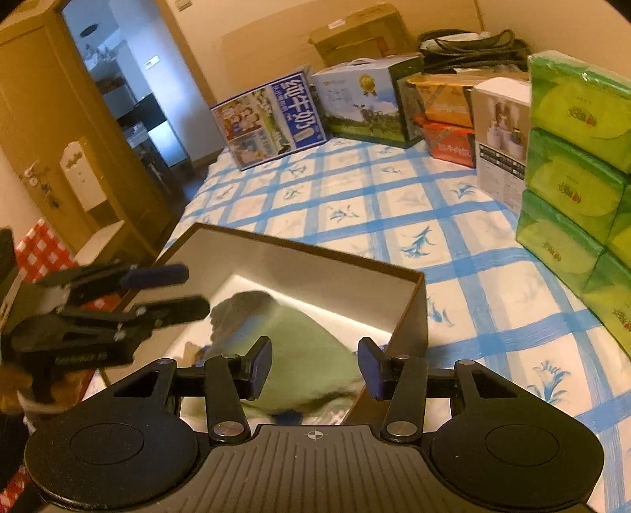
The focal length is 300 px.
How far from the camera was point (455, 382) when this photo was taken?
0.086m

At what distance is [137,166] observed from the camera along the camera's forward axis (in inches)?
70.20

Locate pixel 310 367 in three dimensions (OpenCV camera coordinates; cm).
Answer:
(-0.4, 9.2, 27.3)

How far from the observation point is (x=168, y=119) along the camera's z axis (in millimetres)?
2536

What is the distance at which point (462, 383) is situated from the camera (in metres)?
0.079

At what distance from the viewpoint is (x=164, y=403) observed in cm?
6.7

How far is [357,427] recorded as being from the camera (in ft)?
0.207

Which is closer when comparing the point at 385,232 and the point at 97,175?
the point at 385,232

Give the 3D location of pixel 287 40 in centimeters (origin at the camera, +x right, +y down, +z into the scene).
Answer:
(-13.8, -114.7, 112.3)

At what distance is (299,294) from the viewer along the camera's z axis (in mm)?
371

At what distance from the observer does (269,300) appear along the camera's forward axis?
1.205 ft

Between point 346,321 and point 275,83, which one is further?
point 275,83

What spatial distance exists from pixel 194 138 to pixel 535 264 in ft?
10.447

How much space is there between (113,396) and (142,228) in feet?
6.376

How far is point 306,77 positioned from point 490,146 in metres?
0.525

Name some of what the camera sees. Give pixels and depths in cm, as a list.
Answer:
- open box (410, 316): 20.3 cm
- green cloth (292, 355): 27.9 cm
- blue-checked sheet (355, 205): 51.2 cm

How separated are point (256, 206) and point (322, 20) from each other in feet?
3.782

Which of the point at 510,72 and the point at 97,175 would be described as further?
the point at 97,175
